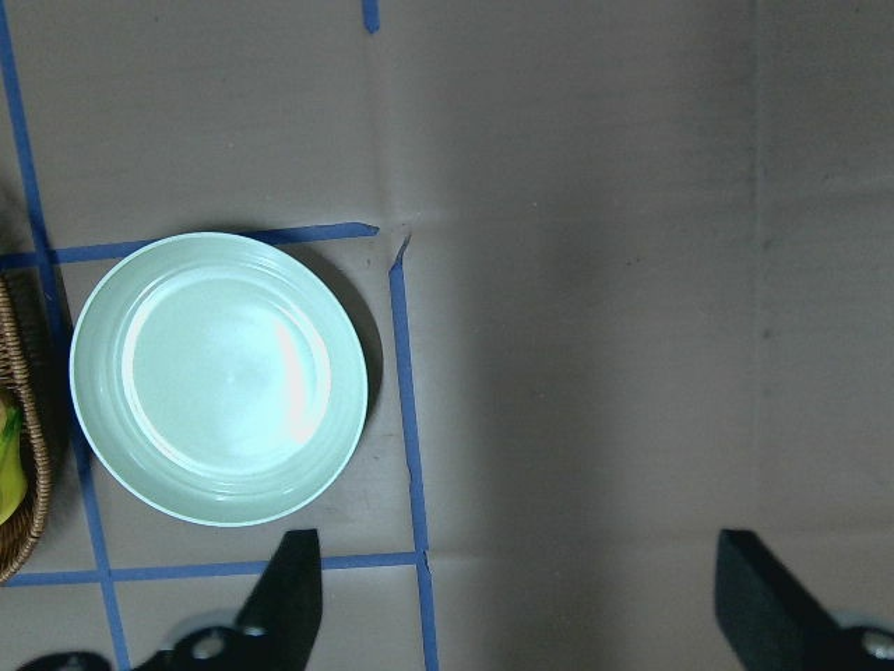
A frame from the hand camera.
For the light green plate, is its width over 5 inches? Yes
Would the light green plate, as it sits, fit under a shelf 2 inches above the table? Yes
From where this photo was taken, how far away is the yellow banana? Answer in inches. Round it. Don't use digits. Seventeen inches
